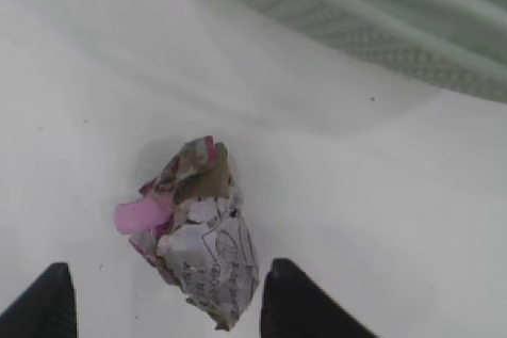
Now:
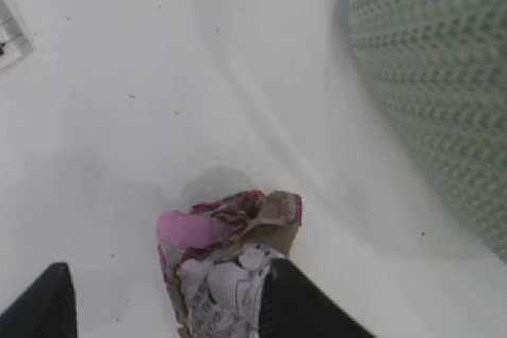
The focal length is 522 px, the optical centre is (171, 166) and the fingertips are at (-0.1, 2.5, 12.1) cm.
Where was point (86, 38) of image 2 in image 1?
out of view
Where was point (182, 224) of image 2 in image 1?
[133, 213]
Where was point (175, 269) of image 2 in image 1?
[154, 251]
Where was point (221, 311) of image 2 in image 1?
[216, 266]
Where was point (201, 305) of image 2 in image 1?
[195, 269]
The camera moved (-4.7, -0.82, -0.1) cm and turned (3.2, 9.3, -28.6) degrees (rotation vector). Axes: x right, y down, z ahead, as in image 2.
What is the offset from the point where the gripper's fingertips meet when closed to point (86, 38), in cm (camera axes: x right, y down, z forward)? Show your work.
In image 1: out of view, so can't triangulate
Depth by eye ≈ 15.7 cm
Right of the camera = (x - centre x) × depth / focal length = (86 - 171) × 15.7 / 522 = -2.6 cm
Down from the camera = (y - centre y) × depth / focal length = (38 - 166) × 15.7 / 522 = -3.8 cm
Offset = (right, down, depth) - fingertips = (-2.6, -3.8, 15.7) - (-0.1, 2.5, 12.1) = (-2.5, -6.3, 3.6) cm
Would closing now pinch that exact spot? no
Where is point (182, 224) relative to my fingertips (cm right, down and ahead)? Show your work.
In image 1: (133, 213)
Lens distortion: small
Corrected for the turn = (133, 213) rotated by (-3.2, -9.3, 28.6) degrees = (23, 197)
Disparity in x = 23 - 182 = -159 px
Pixels from centre = 23 - 171 = -148 px
Depth = (focal length × move right - pixels from centre × move ahead) / disparity = (522 × (-4.7) - (-148) × (-0.1)) / (-159) = (-2453.4 - 14.8) / (-159) = -2468.2 / (-159) = 15.5 cm
Right of the camera = (x - centre x) × depth / focal length = (182 - 171) × 15.5 / 522 = 0.3 cm
Down from the camera = (y - centre y) × depth / focal length = (224 - 166) × 15.5 / 522 = 1.7 cm
Offset = (right, down, depth) - fingertips = (0.3, 1.7, 15.5) - (-0.1, 2.5, 12.1) = (0.4, -0.8, 3.4) cm
Would closing now pinch that exact spot? no
